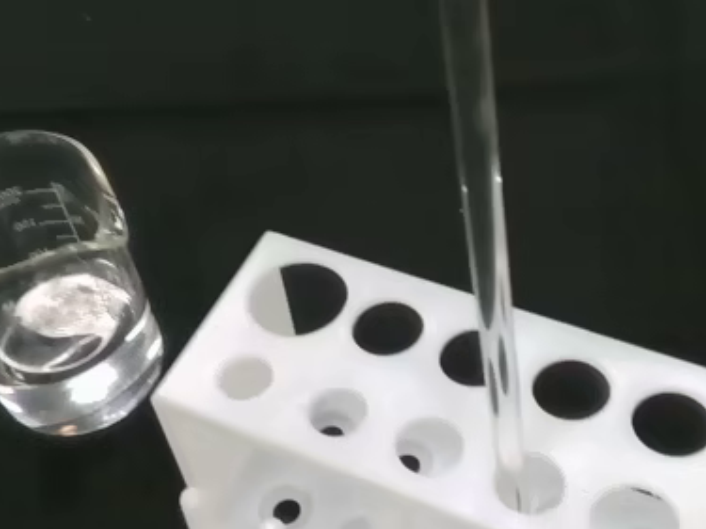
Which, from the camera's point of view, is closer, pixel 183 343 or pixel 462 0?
pixel 462 0

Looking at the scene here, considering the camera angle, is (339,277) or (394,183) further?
(394,183)

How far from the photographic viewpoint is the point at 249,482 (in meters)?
0.388

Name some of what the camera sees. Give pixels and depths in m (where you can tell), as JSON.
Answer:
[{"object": "rod", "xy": [484, 217], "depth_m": 0.227}, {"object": "beaker", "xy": [31, 287]}]

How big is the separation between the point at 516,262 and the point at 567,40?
0.466 ft

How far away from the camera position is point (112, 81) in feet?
1.858

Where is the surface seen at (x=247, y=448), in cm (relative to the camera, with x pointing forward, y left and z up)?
(34.9, 3.2, -5.6)

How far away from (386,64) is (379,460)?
0.284 metres

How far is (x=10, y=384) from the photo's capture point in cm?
41.4

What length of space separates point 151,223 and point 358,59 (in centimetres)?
13.5

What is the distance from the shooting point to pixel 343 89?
546 millimetres

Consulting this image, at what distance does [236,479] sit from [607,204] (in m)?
0.203

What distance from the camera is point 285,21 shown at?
58.3 cm

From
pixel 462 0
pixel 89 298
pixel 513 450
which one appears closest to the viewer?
pixel 462 0

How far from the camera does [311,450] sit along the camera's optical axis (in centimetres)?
31.8

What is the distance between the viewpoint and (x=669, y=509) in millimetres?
301

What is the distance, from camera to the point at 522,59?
1.792 feet

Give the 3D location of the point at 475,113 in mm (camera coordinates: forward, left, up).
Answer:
(208, -22, 27)
